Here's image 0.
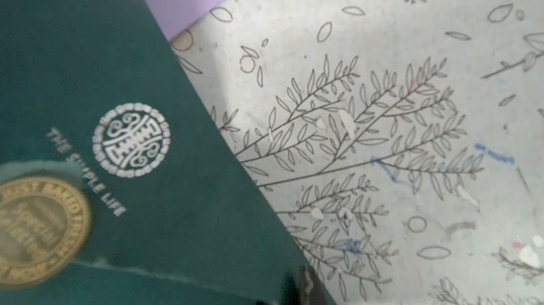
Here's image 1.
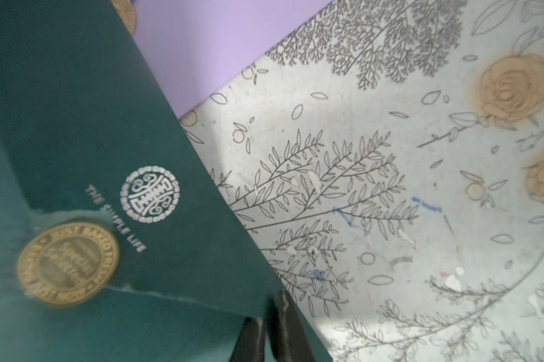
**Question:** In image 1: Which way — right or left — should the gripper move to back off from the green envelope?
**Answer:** right

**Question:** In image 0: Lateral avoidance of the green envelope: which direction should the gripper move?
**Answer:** right

